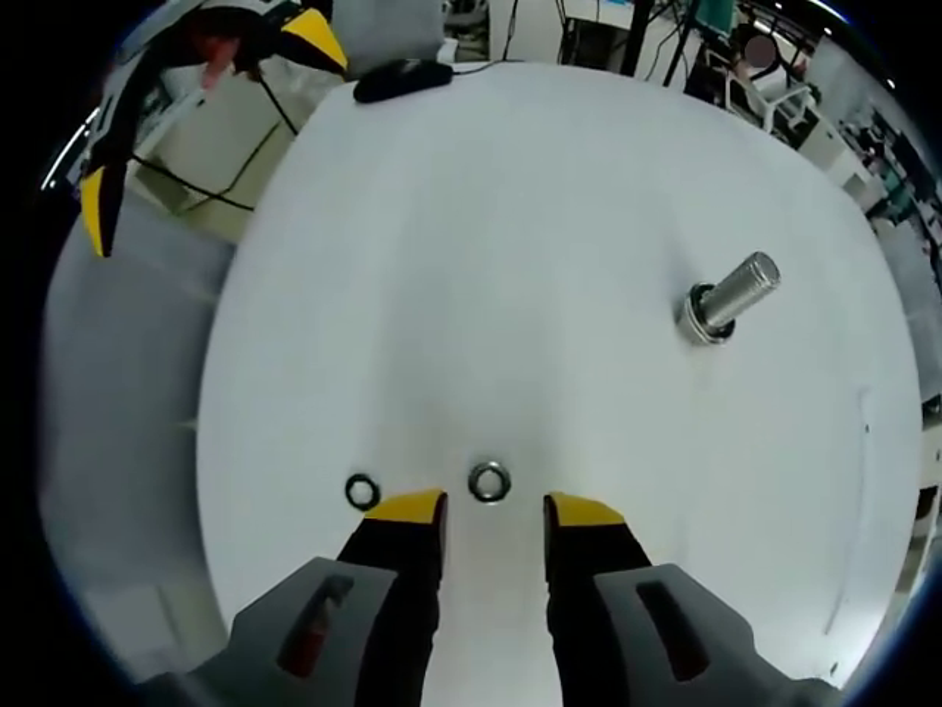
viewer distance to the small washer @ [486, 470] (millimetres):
136
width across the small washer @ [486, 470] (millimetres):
19
